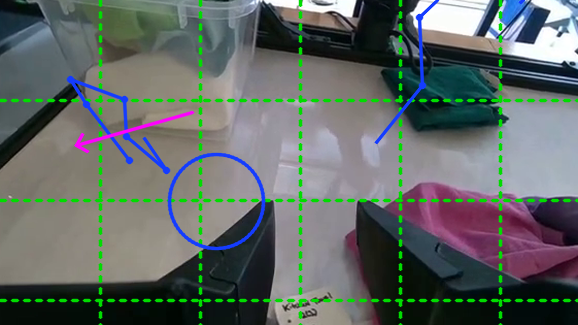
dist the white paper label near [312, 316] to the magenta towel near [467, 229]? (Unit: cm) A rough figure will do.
13 cm
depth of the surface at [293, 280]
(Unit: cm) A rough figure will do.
25 cm
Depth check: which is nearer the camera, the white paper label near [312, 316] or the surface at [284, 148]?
the white paper label near [312, 316]
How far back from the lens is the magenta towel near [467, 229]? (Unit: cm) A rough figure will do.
24 cm
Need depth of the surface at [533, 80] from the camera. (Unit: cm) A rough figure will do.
50 cm
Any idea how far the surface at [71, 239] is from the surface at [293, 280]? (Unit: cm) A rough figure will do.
17 cm
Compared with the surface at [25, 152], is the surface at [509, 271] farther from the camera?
no
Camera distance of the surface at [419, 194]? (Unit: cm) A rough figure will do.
26 cm
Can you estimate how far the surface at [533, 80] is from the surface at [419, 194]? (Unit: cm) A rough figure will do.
39 cm
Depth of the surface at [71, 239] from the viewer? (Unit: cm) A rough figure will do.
26 cm
